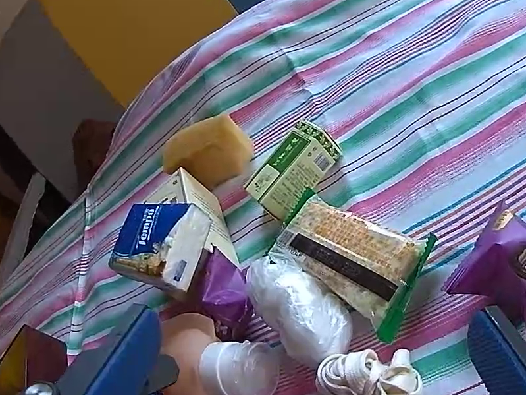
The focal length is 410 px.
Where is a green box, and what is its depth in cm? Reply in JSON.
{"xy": [294, 167], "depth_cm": 25.6}
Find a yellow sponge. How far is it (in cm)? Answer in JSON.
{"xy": [209, 144], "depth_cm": 29.7}
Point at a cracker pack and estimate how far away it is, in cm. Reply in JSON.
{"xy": [357, 253], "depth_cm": 19.8}
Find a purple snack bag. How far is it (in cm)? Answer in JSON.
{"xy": [521, 266], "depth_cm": 14.0}
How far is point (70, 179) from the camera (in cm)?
101.9
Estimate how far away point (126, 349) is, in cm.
8.8
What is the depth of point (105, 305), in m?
0.35
